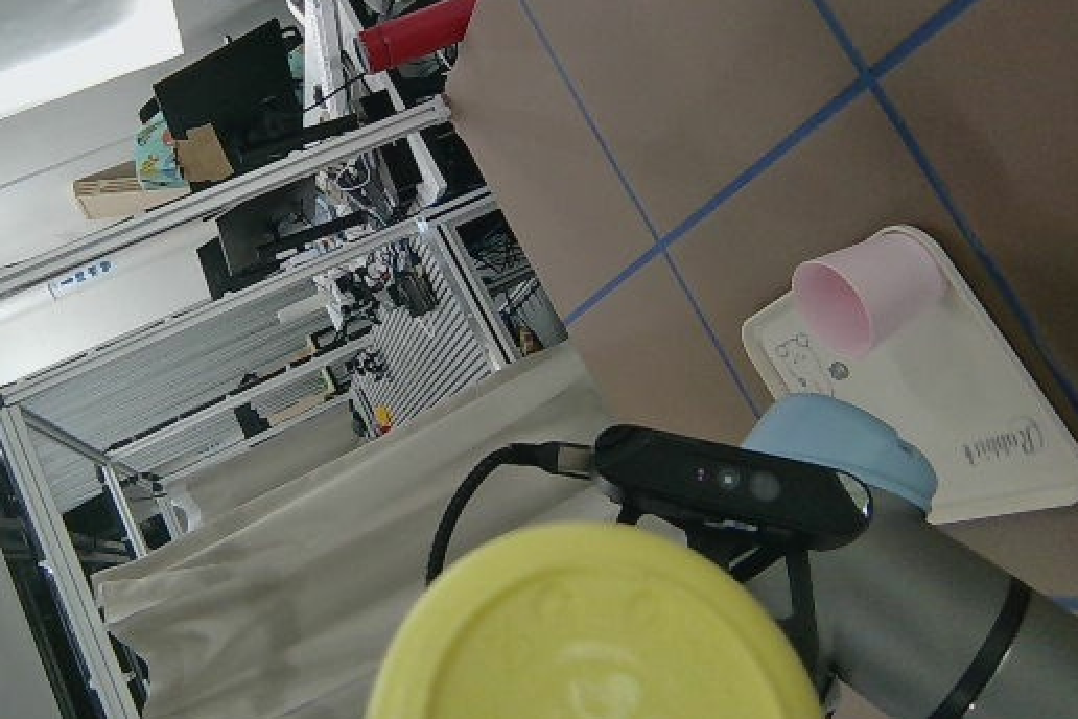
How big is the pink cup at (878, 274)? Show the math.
Actual span ~ 9.7 cm
Opposite edges: (809, 327), (919, 244)
Apparent span = sqrt((919 - 809)**2 + (327 - 244)**2) = 138 px
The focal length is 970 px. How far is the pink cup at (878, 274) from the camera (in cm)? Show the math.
Distance = focal length * actual span / apparent span = 970 * 9.7 / 138 = 68.2 cm
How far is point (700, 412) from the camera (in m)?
1.143
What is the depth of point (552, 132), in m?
1.206
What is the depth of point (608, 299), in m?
1.253
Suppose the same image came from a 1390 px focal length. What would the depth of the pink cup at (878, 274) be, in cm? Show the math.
Distance = focal length * actual span / apparent span = 1390 * 9.7 / 138 = 97.7 cm
